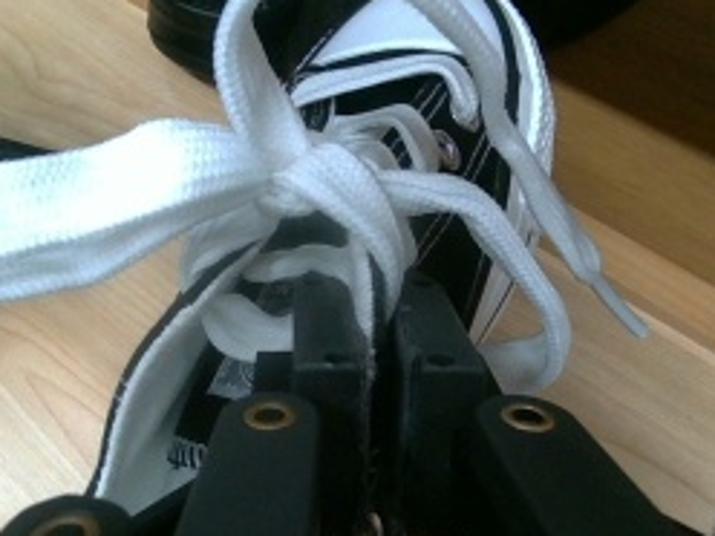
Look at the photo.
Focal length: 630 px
the spot at (627, 249) distance from lens (meters) ... 0.277
more distant: the spot at (341, 378) or the spot at (687, 309) ... spot at (687, 309)
depth difference (the spot at (41, 139) farther than the spot at (456, 448)) (meters) ... 0.234
the spot at (90, 116) distance from lens (meters) ... 0.318
the spot at (604, 370) distance from lens (meters) ... 0.262
the spot at (604, 370) distance from the spot at (41, 139) (meters) ... 0.288
